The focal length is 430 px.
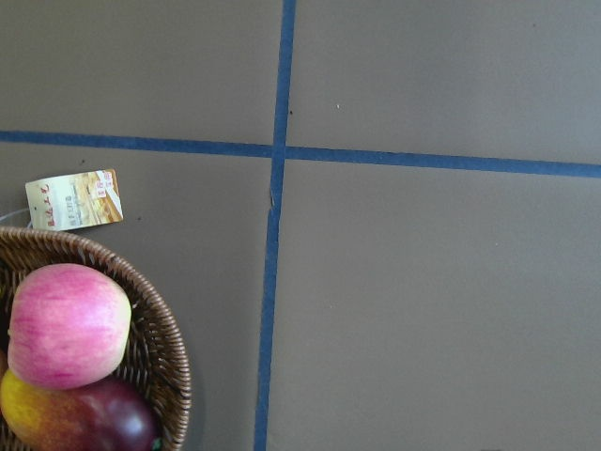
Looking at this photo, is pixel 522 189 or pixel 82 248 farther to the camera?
pixel 522 189

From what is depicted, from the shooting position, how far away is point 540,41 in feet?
1.084

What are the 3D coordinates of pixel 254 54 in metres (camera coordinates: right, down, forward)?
(-0.038, -0.134, 0.342)

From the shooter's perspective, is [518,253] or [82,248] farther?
[518,253]

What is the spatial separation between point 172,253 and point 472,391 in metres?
0.264

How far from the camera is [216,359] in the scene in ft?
1.157

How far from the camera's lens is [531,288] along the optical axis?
0.338m

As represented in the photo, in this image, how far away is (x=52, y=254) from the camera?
1.065 ft

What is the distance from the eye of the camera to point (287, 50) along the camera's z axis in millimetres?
340

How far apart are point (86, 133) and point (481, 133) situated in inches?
12.31

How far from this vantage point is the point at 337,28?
0.338 meters

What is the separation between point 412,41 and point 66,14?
277mm

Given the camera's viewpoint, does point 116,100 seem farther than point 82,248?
Yes

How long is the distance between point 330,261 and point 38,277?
0.204 m

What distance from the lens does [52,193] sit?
34.3 cm

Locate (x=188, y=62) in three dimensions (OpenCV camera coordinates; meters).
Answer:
(-0.090, -0.128, 0.345)

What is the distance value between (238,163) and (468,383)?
253 millimetres

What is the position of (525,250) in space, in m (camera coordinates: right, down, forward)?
(0.174, 0.021, 0.337)

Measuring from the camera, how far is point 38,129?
35.2 centimetres

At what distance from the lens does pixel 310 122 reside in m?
0.342

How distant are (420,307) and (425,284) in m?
0.019
